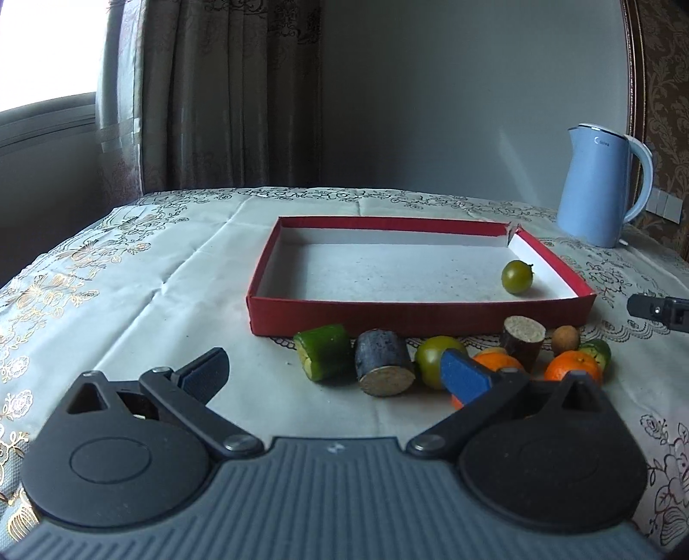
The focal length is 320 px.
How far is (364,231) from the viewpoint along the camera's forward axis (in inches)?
15.34

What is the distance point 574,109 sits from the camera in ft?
2.556

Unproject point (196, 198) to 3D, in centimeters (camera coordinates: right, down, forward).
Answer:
(-27.4, -14.7, 58.0)

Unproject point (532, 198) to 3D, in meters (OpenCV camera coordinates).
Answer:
(0.719, -0.273, 0.994)

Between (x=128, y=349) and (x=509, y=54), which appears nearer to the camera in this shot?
(x=128, y=349)

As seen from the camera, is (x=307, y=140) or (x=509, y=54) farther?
(x=307, y=140)

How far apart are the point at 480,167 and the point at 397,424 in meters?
1.123

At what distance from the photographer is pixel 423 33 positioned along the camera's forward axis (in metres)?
0.942

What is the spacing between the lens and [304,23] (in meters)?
1.046

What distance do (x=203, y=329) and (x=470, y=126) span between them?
44.80 inches

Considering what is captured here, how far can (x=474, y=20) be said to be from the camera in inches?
32.59

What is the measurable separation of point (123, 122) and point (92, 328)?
633mm

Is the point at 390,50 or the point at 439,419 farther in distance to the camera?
the point at 390,50

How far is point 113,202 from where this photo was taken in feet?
2.179

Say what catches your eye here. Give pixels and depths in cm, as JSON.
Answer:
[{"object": "small brown fruit", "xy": [564, 338], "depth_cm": 20.4}, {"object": "blue electric kettle", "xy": [603, 185], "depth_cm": 42.8}, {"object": "red shallow box", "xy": [413, 316], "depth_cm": 22.2}]

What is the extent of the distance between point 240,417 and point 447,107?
1204mm

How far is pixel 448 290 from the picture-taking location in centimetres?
30.1

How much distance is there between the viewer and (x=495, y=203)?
653 mm
